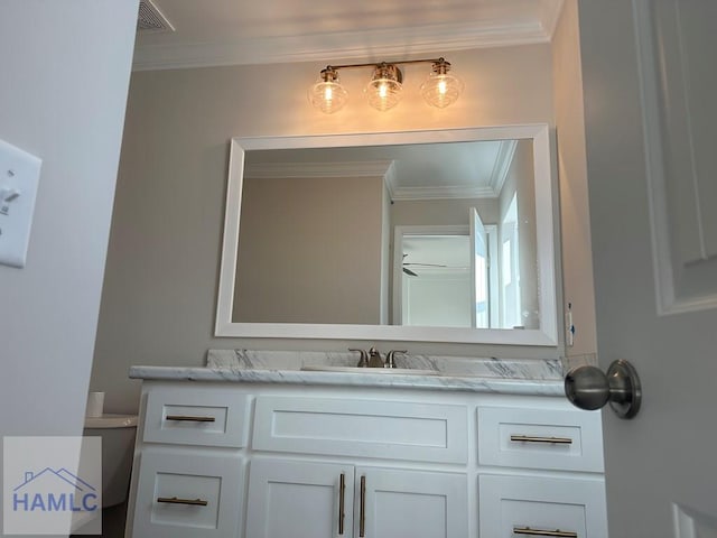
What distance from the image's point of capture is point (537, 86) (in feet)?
6.84

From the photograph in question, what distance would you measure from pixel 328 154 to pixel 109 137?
1693 millimetres

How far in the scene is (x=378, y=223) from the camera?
2.13 meters

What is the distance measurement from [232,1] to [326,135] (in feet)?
2.27

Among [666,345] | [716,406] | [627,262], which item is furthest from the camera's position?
[627,262]

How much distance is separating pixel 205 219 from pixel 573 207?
1.59 m

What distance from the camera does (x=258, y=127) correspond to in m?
2.29

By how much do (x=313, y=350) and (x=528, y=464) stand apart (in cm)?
103

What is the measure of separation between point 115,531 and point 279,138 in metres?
1.86

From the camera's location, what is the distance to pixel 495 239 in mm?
2047

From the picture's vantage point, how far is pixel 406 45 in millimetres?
2197

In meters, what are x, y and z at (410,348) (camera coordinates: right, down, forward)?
(0.22, 0.33, 1.99)

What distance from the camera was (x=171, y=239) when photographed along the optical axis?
2244 millimetres

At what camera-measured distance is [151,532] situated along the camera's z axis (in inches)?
54.6

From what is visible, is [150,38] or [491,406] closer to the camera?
[491,406]

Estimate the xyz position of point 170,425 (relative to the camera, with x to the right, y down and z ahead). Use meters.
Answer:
(-0.57, 0.48, 1.46)

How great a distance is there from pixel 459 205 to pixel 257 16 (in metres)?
1.25

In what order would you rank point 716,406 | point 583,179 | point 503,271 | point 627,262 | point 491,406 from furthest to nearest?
point 503,271 > point 583,179 > point 491,406 > point 627,262 > point 716,406

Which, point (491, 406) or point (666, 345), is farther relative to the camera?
point (491, 406)

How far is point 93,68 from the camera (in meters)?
0.54

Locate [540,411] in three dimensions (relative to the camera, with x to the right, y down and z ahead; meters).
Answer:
(0.49, 0.39, 1.30)

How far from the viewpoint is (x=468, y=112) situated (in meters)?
2.12

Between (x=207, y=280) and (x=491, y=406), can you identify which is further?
(x=207, y=280)
